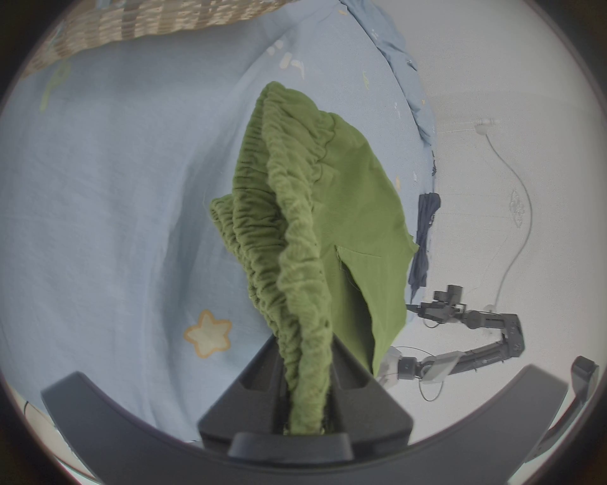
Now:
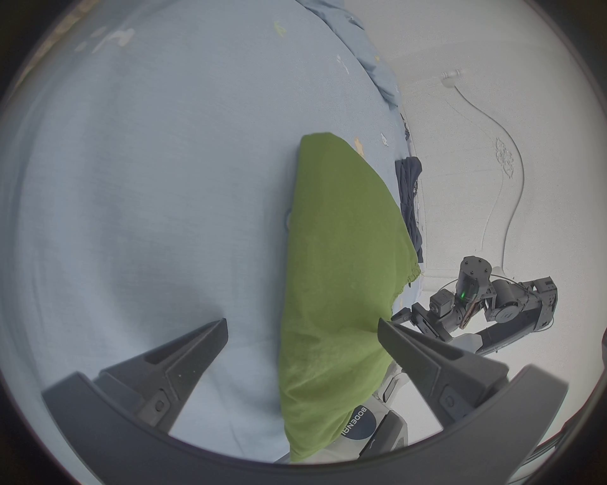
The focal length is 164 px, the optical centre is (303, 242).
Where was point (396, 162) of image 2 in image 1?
[420, 196]
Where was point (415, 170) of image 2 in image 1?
[434, 205]
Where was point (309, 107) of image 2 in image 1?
[377, 153]
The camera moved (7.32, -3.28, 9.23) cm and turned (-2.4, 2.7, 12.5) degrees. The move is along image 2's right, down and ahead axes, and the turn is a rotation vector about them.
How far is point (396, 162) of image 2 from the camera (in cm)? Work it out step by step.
Same point in image 1: (420, 196)
Lens distortion: too large to triangulate
Depth: about 47.0 cm
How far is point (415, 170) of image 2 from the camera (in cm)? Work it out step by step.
Same point in image 1: (434, 205)
Lens distortion: too large to triangulate
Depth: about 52.1 cm
